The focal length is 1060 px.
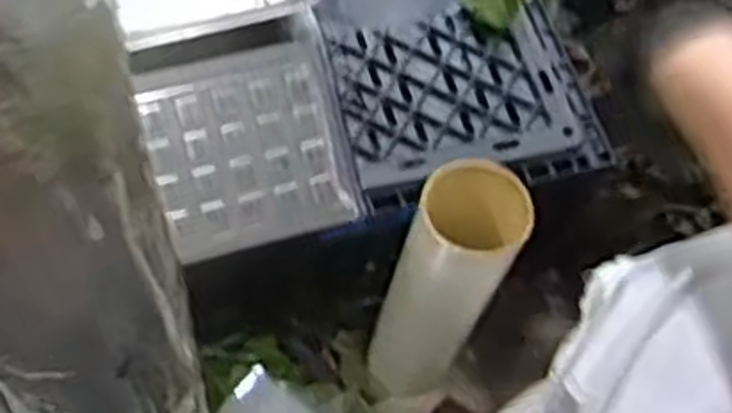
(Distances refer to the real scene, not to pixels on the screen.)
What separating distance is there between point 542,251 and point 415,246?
317 mm

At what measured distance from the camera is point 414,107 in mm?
862

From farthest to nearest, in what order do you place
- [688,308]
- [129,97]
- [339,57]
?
[339,57]
[129,97]
[688,308]

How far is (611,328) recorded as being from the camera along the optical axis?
0.589 m

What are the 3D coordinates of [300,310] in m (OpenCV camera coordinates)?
(-0.059, 0.092, 0.935)

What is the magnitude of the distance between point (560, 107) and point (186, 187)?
12.90 inches

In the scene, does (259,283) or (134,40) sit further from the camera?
(259,283)

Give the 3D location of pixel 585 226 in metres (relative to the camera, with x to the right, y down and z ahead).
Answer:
(0.203, 0.019, 1.020)

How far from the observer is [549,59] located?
2.972 feet

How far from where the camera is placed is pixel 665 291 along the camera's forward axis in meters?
0.563

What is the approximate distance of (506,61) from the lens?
2.939 feet

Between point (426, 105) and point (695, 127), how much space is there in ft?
1.179

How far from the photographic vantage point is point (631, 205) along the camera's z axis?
98.7cm

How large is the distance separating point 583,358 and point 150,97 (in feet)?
1.086

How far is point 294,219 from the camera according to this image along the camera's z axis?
2.436ft

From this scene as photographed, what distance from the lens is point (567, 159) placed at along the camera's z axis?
0.852 metres

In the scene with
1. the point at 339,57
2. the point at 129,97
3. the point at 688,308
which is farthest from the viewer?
the point at 339,57

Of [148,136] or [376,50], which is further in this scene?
[376,50]

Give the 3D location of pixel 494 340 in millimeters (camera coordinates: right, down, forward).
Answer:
(121, 128, 1029)

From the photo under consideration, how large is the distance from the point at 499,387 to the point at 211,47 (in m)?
0.482

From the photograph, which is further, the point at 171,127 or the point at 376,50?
the point at 376,50

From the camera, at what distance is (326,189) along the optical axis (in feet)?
2.446

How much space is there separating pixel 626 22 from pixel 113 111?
0.559 meters
